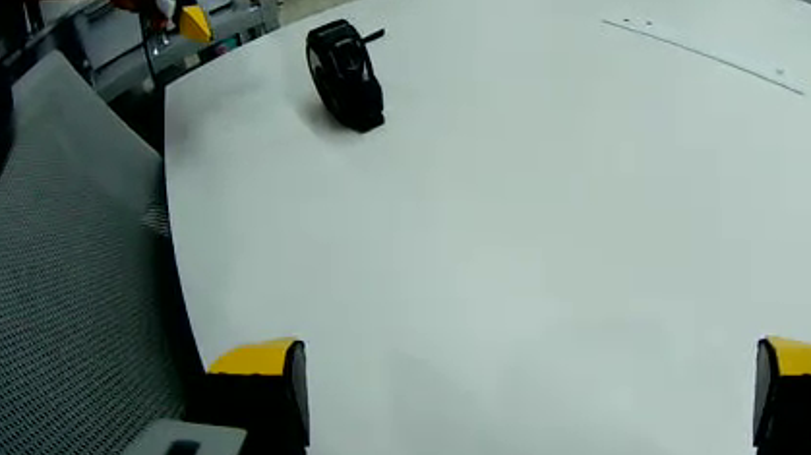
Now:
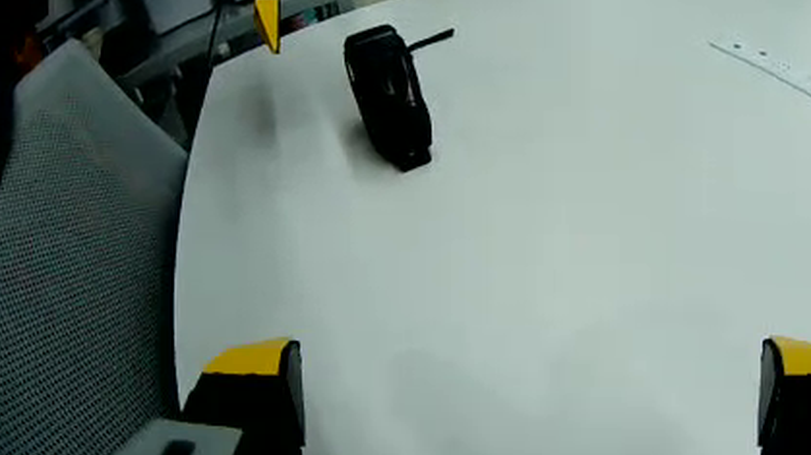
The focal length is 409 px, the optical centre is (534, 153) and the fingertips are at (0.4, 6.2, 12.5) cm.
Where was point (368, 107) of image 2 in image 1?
[328, 92]
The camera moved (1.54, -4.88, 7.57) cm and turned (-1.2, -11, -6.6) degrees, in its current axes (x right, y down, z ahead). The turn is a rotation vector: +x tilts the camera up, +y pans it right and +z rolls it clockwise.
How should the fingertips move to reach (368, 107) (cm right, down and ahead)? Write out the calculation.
Match in image 1: (328, 92)
Lens distortion: too large to triangulate
Estimated depth ≈ 27.9 cm
Right of the camera ≈ -12.0 cm
Down from the camera ≈ -3.4 cm
Offset = (right, down, depth) - fingertips = (-12.0, -3.4, 27.9) - (0.4, 6.2, 12.5) = (-12.4, -9.6, 15.4) cm
Would closing now pinch that exact spot? no
